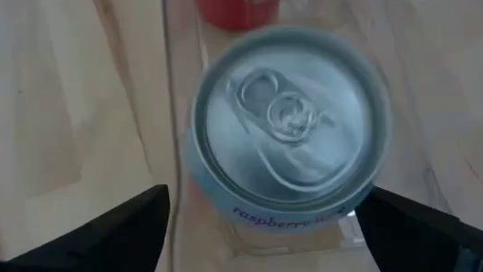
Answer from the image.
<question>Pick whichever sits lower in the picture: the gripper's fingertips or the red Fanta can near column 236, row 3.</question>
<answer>The gripper's fingertips are lower in the picture.</answer>
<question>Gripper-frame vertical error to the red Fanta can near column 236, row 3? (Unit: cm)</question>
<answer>For the arm to point straight at the red Fanta can near column 236, row 3, its up/down shift in the gripper's own frame is 7.7 centimetres up.</answer>
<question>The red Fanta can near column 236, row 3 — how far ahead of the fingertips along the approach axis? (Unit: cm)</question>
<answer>The red Fanta can near column 236, row 3 lies ahead of the gripper tips, along the gripper axis, by 10.8 centimetres.</answer>
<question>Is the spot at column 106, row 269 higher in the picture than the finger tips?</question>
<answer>No.</answer>
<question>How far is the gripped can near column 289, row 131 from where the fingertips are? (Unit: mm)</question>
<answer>The distance separating the gripped can near column 289, row 131 from the fingertips is 36 millimetres.</answer>
